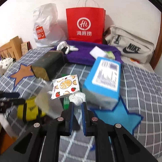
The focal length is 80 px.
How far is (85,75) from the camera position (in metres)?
0.277

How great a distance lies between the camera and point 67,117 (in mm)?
78

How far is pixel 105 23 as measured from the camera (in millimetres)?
411

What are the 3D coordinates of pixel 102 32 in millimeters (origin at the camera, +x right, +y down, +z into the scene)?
(128, -288, 380)

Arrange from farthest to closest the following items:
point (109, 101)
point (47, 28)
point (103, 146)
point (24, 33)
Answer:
point (24, 33) > point (47, 28) > point (109, 101) > point (103, 146)

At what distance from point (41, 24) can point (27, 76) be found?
334 millimetres

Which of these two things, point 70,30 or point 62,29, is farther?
point 62,29

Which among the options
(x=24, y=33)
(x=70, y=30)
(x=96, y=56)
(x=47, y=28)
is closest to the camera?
(x=96, y=56)

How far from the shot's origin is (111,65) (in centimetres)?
22.4

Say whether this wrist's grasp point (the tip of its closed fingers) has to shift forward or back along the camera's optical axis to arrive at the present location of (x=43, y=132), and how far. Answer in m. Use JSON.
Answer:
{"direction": "back", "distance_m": 0.070}

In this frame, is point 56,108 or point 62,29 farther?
point 62,29

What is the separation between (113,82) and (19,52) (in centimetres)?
106.5

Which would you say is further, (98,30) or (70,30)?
(70,30)

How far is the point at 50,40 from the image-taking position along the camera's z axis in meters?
0.433

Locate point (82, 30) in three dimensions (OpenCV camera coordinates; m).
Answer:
(0.012, -0.314, 0.399)

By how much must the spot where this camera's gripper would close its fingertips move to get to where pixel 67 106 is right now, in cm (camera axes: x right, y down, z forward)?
(-3.0, 2.2, 5.5)

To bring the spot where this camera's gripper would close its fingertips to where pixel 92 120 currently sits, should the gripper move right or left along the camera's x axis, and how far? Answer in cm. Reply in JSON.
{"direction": "right", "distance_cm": 1.7}

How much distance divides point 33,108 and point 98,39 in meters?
0.475

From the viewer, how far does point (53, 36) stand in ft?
1.350

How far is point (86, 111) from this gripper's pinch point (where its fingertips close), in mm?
39

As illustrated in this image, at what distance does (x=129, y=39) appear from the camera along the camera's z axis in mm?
335

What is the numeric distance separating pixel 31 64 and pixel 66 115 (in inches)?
14.77

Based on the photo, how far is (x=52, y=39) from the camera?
0.428m

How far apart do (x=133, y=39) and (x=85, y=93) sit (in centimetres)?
43.6

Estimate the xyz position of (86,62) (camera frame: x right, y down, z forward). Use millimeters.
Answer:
(23, -76, 297)

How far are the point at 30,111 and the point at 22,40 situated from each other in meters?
0.980

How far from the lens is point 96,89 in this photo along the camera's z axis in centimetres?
16.6
